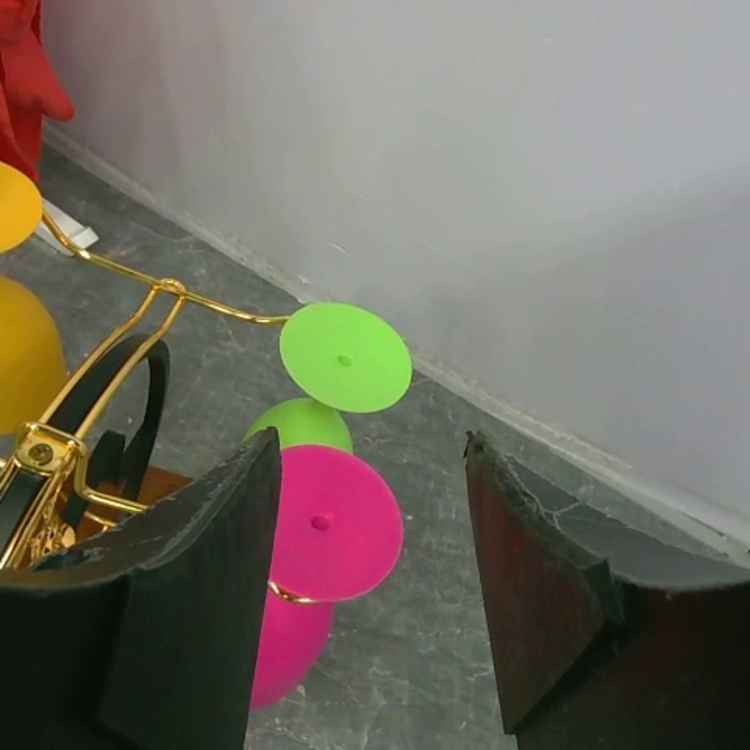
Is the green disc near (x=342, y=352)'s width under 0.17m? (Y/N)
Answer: Y
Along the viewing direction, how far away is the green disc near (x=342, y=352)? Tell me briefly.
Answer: The distance from the camera to the green disc near (x=342, y=352) is 0.337m.
